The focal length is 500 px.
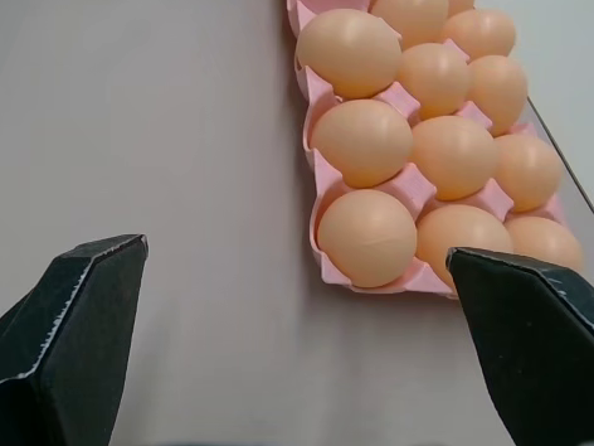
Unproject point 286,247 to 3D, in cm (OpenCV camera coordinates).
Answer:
(-0.5, 1.0, 21.5)

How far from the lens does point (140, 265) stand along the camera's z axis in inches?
3.91

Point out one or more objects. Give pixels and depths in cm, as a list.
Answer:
- carton (330, 180): 20.4 cm

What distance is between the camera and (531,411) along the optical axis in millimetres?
78

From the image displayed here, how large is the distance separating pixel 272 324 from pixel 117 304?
111 mm

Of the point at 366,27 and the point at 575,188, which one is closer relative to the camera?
the point at 366,27

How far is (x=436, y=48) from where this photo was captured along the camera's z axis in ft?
0.815

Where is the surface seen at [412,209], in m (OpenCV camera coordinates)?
(0.049, -0.006, 0.215)

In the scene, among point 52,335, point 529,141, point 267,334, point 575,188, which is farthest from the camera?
point 575,188

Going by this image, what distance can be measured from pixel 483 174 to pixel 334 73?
0.081 meters

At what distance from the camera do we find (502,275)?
0.084 meters

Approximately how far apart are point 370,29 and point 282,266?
0.115 meters

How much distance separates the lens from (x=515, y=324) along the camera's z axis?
0.081 meters

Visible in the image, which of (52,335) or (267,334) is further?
(267,334)

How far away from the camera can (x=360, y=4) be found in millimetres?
279

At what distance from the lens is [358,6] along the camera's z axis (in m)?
0.279

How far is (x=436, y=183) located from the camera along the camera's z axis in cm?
22.5

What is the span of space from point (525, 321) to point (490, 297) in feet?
0.036
